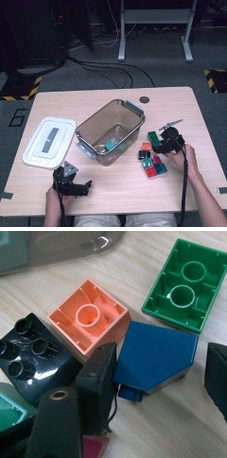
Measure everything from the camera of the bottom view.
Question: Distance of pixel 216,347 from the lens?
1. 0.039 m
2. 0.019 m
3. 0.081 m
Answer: 3.

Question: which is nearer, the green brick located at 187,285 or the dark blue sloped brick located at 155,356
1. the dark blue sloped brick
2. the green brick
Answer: 1.

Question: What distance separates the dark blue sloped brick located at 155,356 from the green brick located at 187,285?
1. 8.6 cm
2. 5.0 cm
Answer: 2.

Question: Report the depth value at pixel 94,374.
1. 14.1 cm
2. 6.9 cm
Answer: 2.

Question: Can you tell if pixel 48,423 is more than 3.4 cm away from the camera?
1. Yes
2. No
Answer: 1.

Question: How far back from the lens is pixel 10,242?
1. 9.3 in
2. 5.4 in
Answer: 2.

